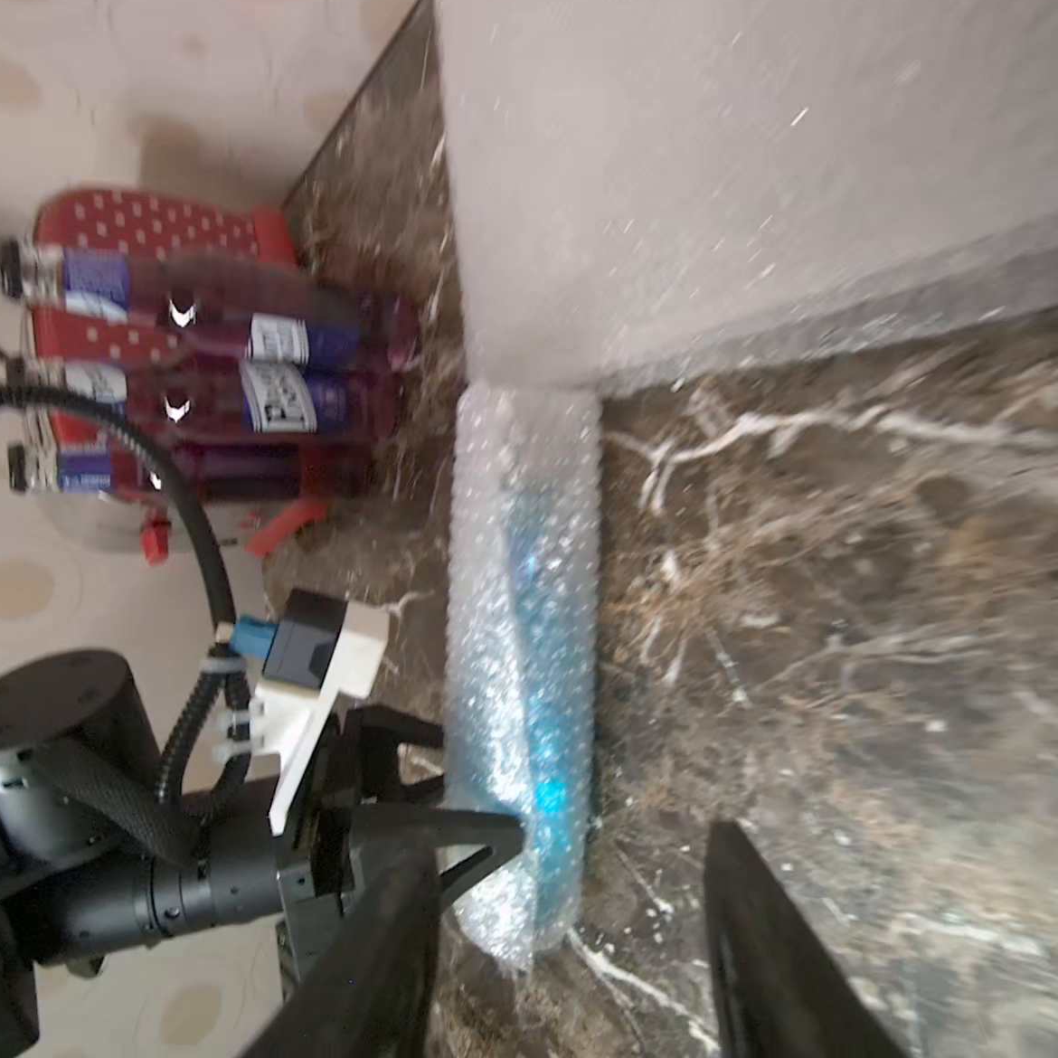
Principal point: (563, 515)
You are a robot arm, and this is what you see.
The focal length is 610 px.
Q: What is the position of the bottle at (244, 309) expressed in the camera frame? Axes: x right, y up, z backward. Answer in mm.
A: [-187, 109, -350]
